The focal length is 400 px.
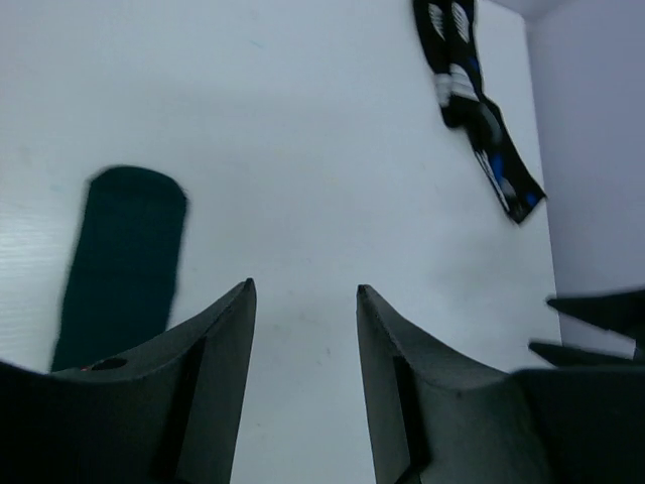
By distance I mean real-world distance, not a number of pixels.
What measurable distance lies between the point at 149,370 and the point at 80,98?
0.350m

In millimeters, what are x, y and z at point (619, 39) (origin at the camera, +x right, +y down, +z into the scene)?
(465, -319, 610)

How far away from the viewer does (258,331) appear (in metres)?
0.397

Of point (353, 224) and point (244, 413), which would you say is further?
point (353, 224)

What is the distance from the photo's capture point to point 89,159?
1.091ft

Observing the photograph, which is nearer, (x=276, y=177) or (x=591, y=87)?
(x=276, y=177)

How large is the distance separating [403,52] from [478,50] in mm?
166

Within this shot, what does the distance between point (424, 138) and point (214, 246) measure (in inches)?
12.95

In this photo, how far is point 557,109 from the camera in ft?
2.263

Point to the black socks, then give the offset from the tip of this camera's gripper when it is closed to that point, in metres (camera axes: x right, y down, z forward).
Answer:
(474, 102), offset (0.226, -0.222, 0.414)

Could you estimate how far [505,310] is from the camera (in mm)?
599

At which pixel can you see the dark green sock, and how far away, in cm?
(123,257), 33.4 cm

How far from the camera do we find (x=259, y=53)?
0.425m

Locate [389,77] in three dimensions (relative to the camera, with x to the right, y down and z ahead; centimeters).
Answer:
(9.0, -22.1, 51.9)

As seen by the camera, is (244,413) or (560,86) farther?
(560,86)

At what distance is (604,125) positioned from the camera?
2.059ft

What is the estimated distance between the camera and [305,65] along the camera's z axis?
17.89 inches

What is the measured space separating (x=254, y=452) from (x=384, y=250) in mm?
265

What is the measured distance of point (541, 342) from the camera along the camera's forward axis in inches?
13.12
